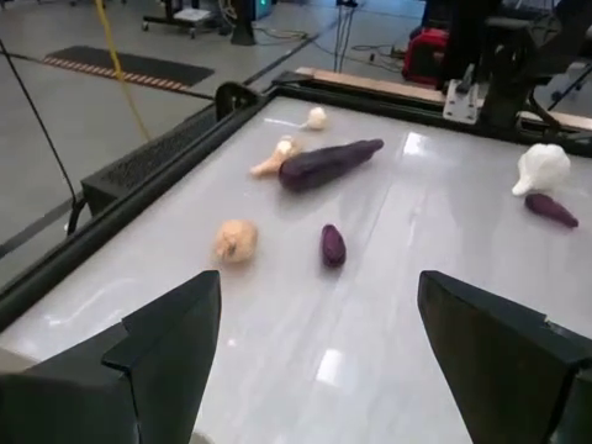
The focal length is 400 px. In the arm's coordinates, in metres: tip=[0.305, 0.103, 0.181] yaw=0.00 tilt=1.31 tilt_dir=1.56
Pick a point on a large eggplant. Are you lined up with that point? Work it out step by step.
Large eggplant: pixel (315, 167)
Where the gripper would land, going straight down: below the image
Offset right in the image ≈ 0.029 m
Offset up in the image ≈ 0.341 m
Image right, in the arm's axes = (cos(yaw), sin(yaw)) = (cos(0.00), sin(0.00)) = (1.000, 0.000)
Image up, in the arm's axes = (-sin(yaw), cos(yaw)) = (0.000, 1.000)
Move = offset right × image right + offset up × image up = 0.029 × (1.000, 0.000) + 0.341 × (0.000, 1.000) = (0.029, 0.341) m
New position = tip + move = (0.305, 0.103) + (0.029, 0.341) = (0.334, 0.444) m
Length of the move = √(0.029² + 0.341²) = 0.342 m
Lined up (within 0.02 m)? 0.342 ≥ 0.02, so no
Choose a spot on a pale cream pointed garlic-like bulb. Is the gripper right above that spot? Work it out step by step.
Pale cream pointed garlic-like bulb: pixel (287, 147)
Where the gripper would land, going straight down: below the image
Offset right in the image ≈ -0.003 m
Offset up in the image ≈ 0.379 m
Image right, in the arm's axes = (cos(yaw), sin(yaw)) = (cos(0.00), sin(0.00)) = (1.000, 0.000)
Image up, in the arm's axes = (-sin(yaw), cos(yaw)) = (0.000, 1.000)
Move = offset right × image right + offset up × image up = -0.003 × (1.000, 0.000) + 0.379 × (0.000, 1.000) = (-0.003, 0.379) m
New position = tip + move = (0.305, 0.103) + (-0.003, 0.379) = (0.302, 0.482) m
Length of the move = √((-0.003)² + 0.379²) = 0.379 m
Lined up (within 0.02 m)? 0.379 ≥ 0.02, so no
